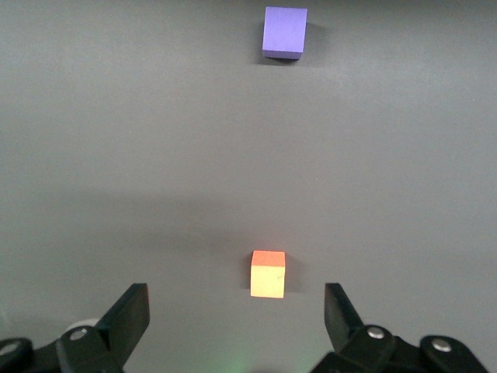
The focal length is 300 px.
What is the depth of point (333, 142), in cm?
53.1
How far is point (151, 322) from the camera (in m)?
0.649
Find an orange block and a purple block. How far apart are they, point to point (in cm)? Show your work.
Orange block: pixel (268, 263), depth ≈ 54.5 cm
Purple block: pixel (283, 22), depth ≈ 44.4 cm
Offset across the image ≈ 38.3 cm
Depth offset = 54.5 - 44.4 = 10.1 cm
Total distance = √(offset across the image² + depth offset²) = √(38.3² + 10.1²) = 39.6 cm
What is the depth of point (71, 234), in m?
0.615
